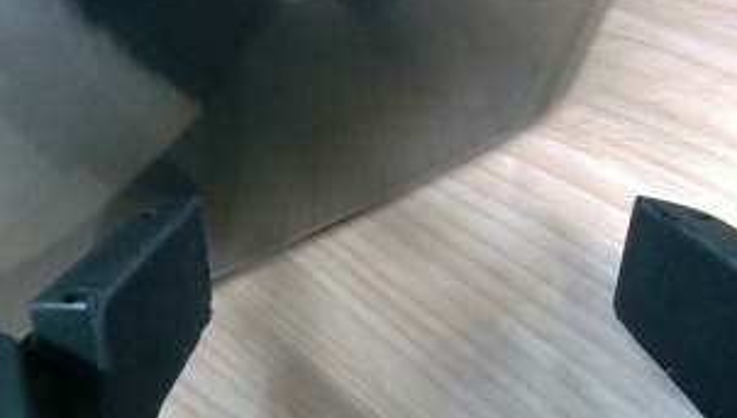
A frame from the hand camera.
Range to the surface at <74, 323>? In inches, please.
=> 2.4 in
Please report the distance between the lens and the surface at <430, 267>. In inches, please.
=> 5.3 in
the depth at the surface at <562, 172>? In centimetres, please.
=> 14.8 cm
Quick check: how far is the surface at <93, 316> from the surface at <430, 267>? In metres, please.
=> 0.088 m
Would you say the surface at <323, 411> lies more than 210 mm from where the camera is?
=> no
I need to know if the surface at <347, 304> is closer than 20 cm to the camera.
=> yes
